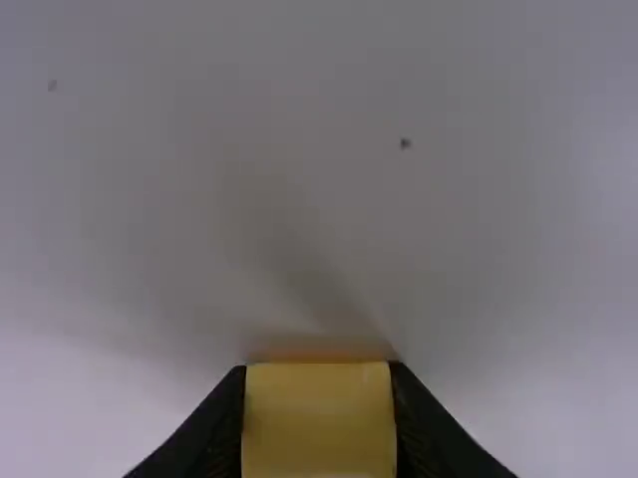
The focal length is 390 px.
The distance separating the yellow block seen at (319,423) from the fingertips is 0.5 inches.
